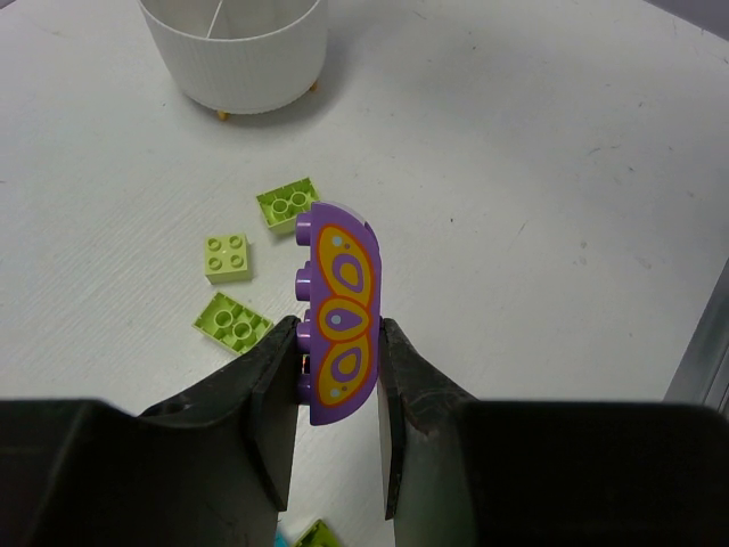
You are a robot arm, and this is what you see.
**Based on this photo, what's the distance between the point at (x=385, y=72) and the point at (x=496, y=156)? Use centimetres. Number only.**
13.9

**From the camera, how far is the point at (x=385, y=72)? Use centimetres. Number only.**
44.0

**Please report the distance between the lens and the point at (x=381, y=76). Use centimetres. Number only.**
43.7

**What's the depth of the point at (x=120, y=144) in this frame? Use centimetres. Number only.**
39.2

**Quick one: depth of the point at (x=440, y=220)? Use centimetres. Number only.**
37.9

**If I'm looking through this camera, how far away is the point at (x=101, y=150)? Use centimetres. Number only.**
38.8

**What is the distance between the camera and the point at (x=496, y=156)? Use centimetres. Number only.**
40.8

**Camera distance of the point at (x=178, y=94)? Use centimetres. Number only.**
41.6

